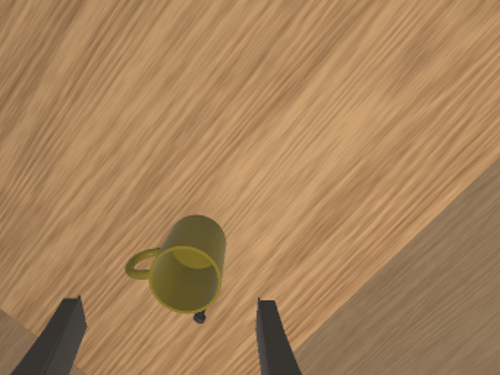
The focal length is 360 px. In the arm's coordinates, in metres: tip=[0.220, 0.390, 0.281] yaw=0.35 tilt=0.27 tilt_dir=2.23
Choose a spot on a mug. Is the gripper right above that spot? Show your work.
Mug: at (185, 268)
Going straight down, the gripper lands at: (221, 165)
Offset right in the picture ≈ -0.041 m
Offset up in the picture ≈ -0.128 m
Picture right, in the arm's axes = (cos(yaw), sin(yaw)) = (cos(0.35), sin(0.35)) = (0.939, 0.343)
Picture up, in the arm's axes = (-sin(yaw), cos(yaw)) = (-0.343, 0.939)
Move = offset right × picture right + offset up × picture up = -0.041 × (0.939, 0.343) + (-0.128) × (-0.343, 0.939) = (0.005, -0.134) m
Target = tip + move = (0.220, 0.390) + (0.005, -0.134) = (0.225, 0.256) m
Length of the move = √(0.005² + (-0.134)²) = 0.134 m
Lined up (within 0.02 m)? 0.134 ≥ 0.02, so no
